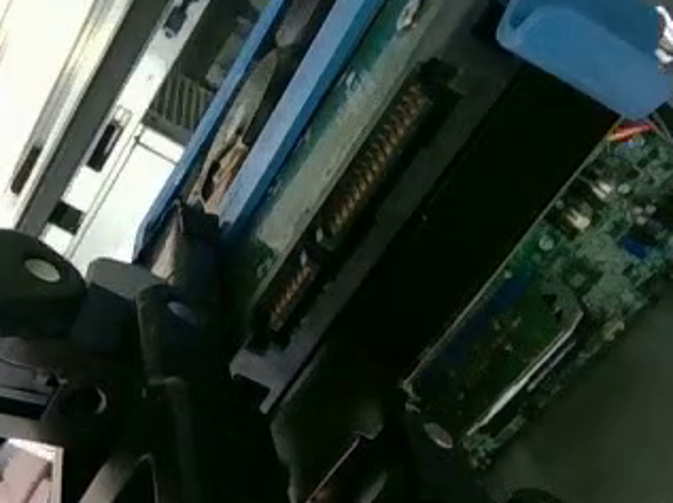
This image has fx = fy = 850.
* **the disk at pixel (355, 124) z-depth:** 124 mm
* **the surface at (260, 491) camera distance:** 84 mm
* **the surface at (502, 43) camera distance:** 109 mm
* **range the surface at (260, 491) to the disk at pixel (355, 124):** 59 mm
